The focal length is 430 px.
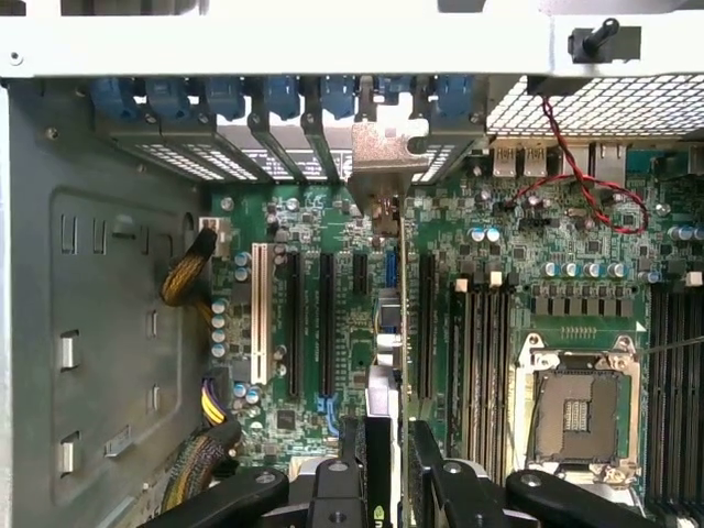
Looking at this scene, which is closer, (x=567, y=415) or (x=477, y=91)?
(x=477, y=91)

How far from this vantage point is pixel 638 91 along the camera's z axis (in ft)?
0.556

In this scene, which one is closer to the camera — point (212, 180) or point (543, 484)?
point (543, 484)

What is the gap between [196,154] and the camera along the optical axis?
19.7 cm

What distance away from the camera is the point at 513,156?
0.826 feet

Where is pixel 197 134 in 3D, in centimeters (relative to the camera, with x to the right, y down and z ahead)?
(-5.9, -5.1, 16.5)

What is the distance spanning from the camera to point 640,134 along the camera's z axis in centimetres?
22.8

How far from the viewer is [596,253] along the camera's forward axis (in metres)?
0.267

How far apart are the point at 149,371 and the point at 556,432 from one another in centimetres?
24.0

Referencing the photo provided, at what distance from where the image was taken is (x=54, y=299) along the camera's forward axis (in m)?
0.148

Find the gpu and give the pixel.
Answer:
[382,397]

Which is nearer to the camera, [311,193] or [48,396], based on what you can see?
[48,396]

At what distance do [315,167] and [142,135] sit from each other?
0.089m

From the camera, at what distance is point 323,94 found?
149 mm

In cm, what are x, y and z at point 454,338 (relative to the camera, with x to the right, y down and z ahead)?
(6.3, 4.2, 26.4)

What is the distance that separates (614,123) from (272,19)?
17.4 centimetres

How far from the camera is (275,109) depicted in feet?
0.503

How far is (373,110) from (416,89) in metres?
0.017
